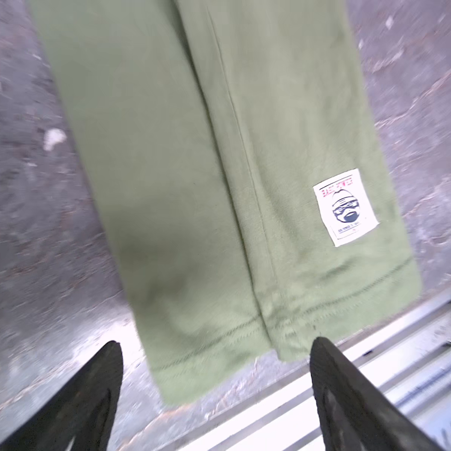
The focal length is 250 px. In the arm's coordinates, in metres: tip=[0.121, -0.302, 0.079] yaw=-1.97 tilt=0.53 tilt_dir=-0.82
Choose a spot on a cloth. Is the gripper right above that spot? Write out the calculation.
Cloth: pixel (214, 96)
Where the gripper would land: (188, 302)
Error right in the picture ≈ 0.016 m
Error up in the picture ≈ 0.125 m
Picture right, in the arm's axes = (cos(yaw), sin(yaw)) = (cos(-1.97), sin(-1.97)) = (-0.389, -0.921)
Picture up, in the arm's axes = (-sin(yaw), cos(yaw)) = (0.921, -0.389)
Move = error right × picture right + error up × picture up = 0.016 × (-0.389, -0.921) + 0.125 × (0.921, -0.389) = (0.109, -0.063) m
New position = tip + move = (0.121, -0.302) + (0.109, -0.063) = (0.230, -0.365) m
Distance to move = √(0.109² + (-0.063)²) = 0.126 m
Lined up (within 0.02 m)? 0.126 ≥ 0.02, so no
